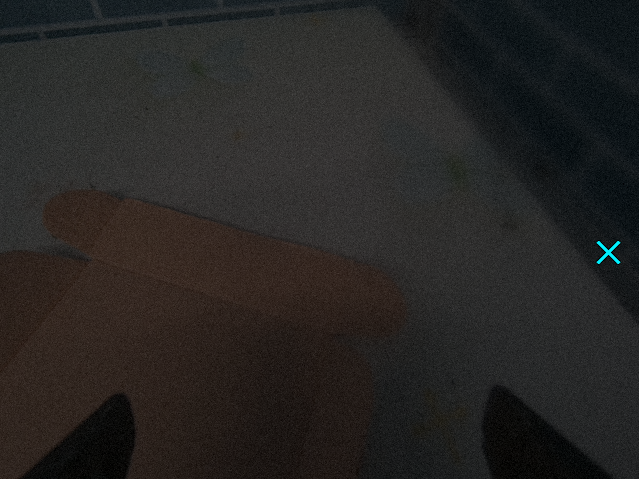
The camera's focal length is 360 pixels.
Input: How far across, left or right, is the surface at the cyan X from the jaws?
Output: right: 22.8 cm
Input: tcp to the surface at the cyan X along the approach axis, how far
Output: approx. 15.6 cm
